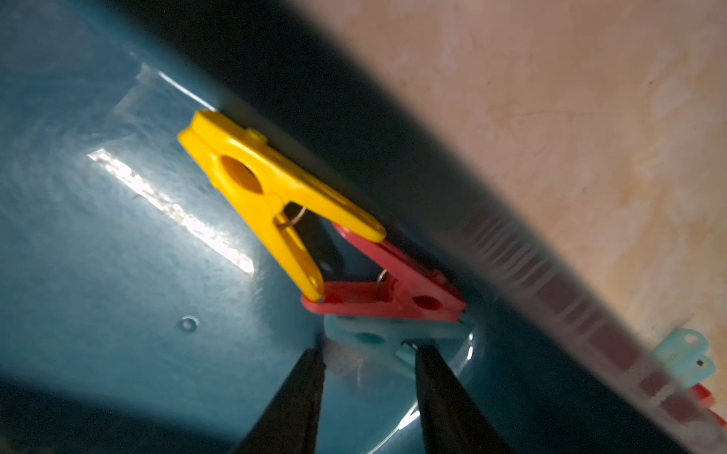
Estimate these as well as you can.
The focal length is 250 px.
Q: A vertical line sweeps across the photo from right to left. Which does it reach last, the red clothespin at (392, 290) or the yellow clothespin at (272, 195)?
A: the yellow clothespin
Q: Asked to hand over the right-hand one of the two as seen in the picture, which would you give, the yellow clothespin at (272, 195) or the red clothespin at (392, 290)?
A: the red clothespin
